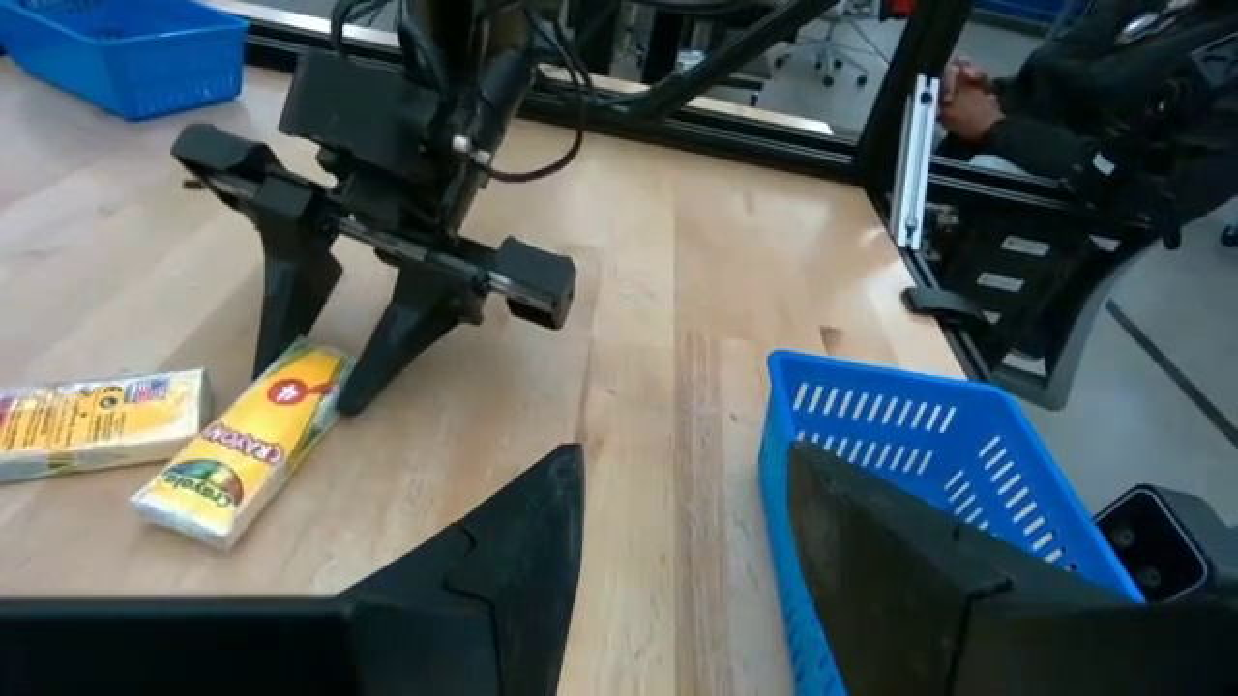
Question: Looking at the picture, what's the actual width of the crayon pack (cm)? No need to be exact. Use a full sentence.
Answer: The physical width of the crayon pack comes out to 3 cm.

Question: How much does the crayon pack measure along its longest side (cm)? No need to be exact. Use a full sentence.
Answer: End to end, the crayon pack spans about 9 cm.

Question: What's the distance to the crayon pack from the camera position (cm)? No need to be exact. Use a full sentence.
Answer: The depth of the crayon pack is 23 cm.

